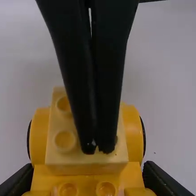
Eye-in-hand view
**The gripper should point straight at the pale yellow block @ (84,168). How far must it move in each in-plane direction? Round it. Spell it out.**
zero centimetres left and two centimetres up

